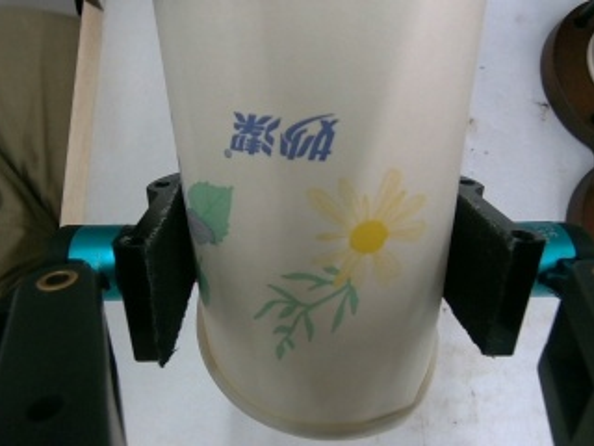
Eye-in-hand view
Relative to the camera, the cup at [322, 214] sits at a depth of 7.2 centimetres.
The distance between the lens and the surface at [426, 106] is 6.8 centimetres.
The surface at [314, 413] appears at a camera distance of 9.0 centimetres.
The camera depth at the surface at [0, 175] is 29.0 centimetres.
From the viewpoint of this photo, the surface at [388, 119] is 6.6 centimetres away.
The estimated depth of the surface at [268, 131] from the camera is 6.6 centimetres.
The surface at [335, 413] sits 9.0 centimetres from the camera.
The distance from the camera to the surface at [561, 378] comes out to 7.1 centimetres.
